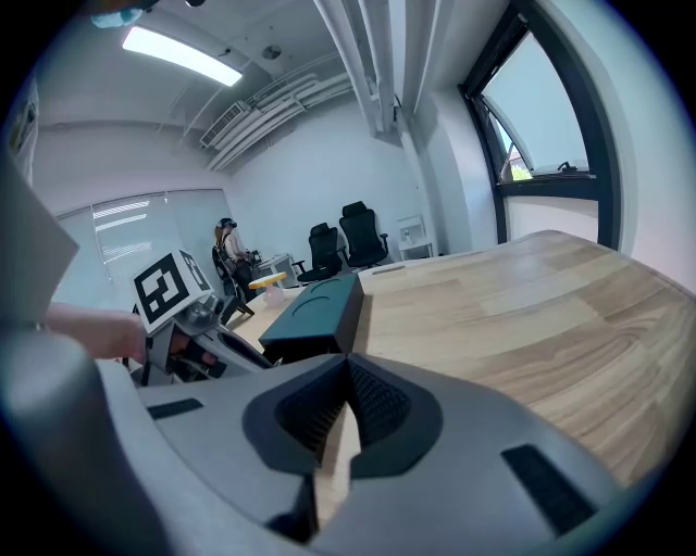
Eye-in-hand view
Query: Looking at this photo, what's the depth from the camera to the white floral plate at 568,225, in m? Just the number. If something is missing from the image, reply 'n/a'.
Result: n/a
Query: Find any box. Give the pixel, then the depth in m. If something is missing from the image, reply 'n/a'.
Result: 314,310, 0.3 m
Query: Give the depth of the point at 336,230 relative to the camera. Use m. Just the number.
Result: 2.4
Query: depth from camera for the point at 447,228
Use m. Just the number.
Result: 1.8
